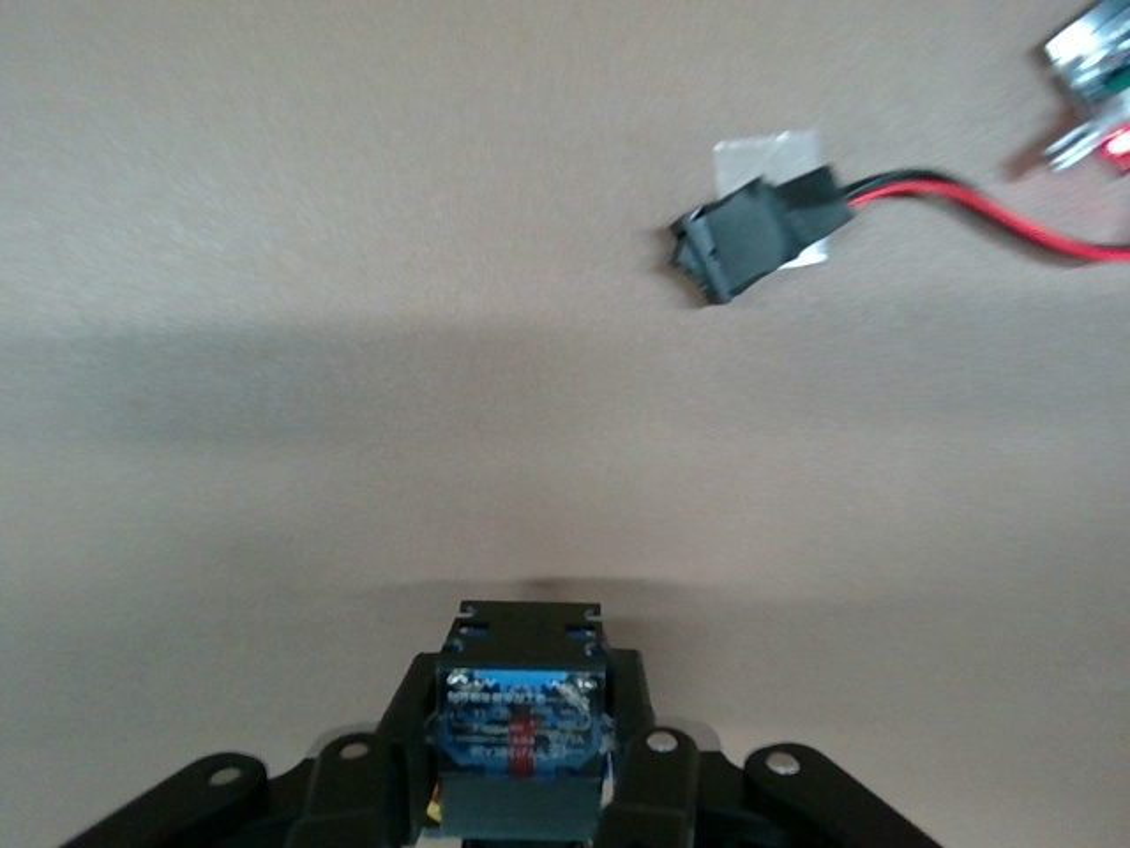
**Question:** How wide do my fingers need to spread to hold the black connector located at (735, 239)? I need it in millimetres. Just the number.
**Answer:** 19

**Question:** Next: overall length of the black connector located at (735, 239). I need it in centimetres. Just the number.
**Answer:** 3.8

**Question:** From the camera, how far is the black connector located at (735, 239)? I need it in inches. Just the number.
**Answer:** 5.8

